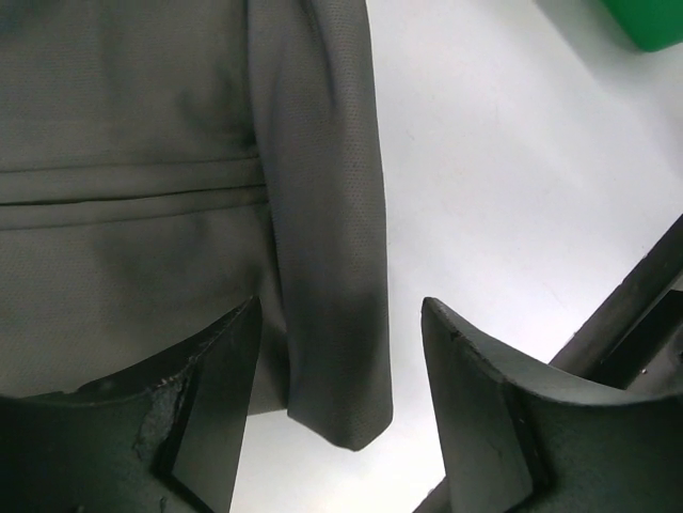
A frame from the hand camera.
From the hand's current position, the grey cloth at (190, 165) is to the left.
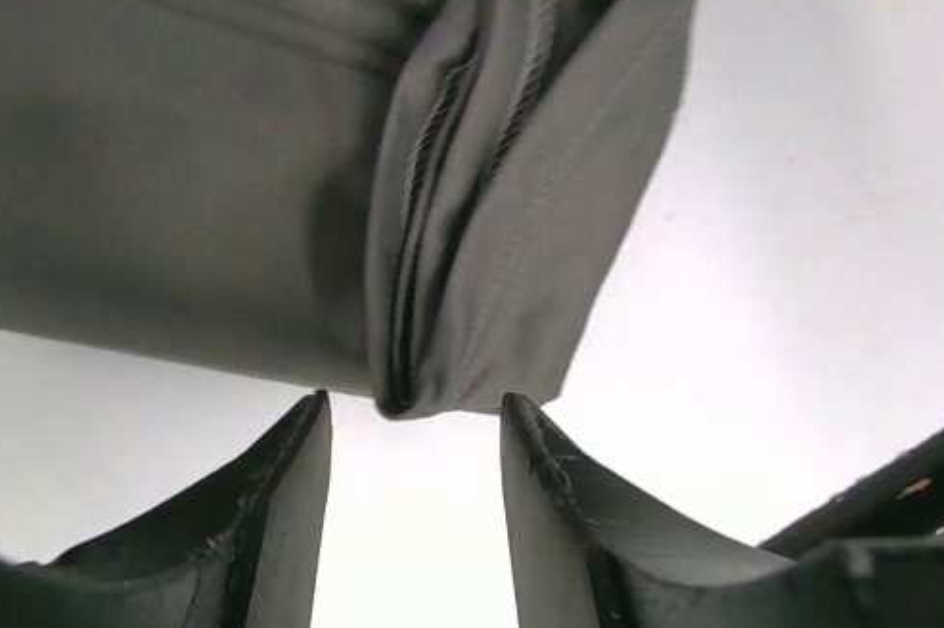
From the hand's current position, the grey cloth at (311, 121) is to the left.
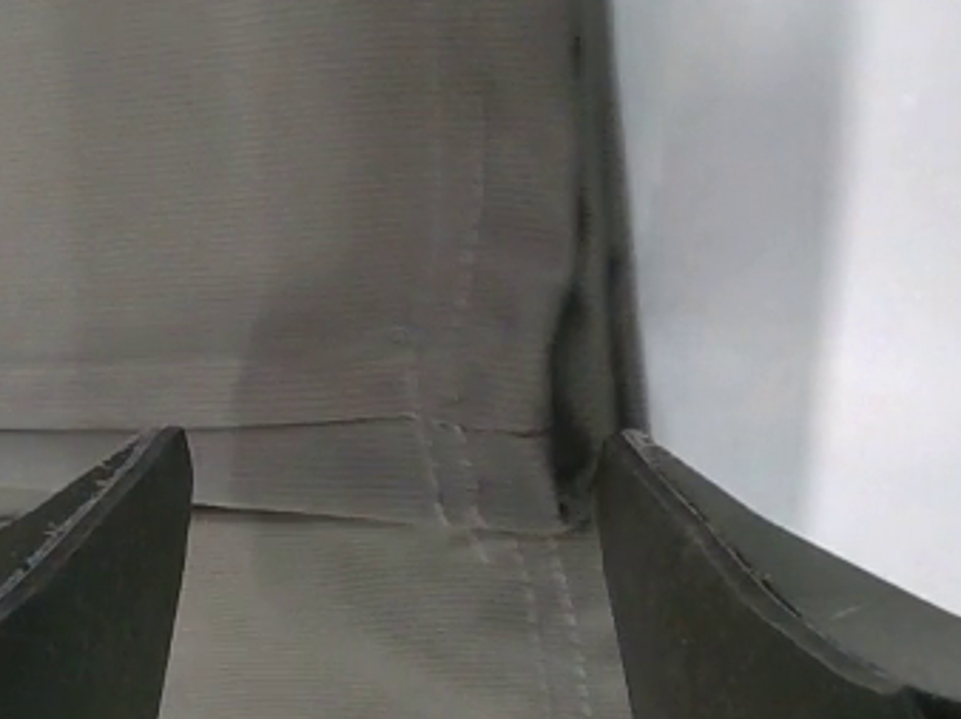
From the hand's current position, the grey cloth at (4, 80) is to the left.
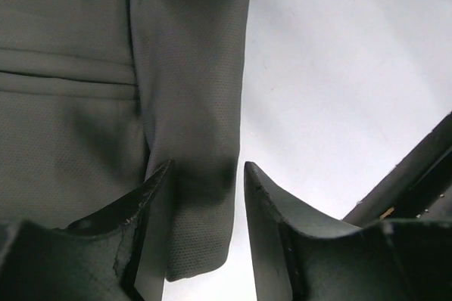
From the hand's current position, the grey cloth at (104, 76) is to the left.
